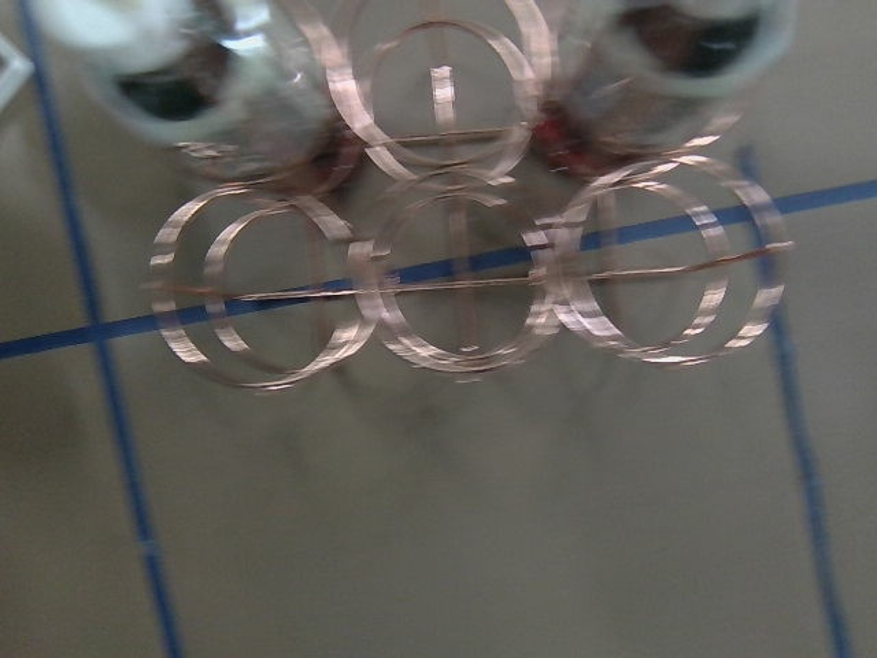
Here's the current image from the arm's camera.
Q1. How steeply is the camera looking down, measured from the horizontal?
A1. 87°.

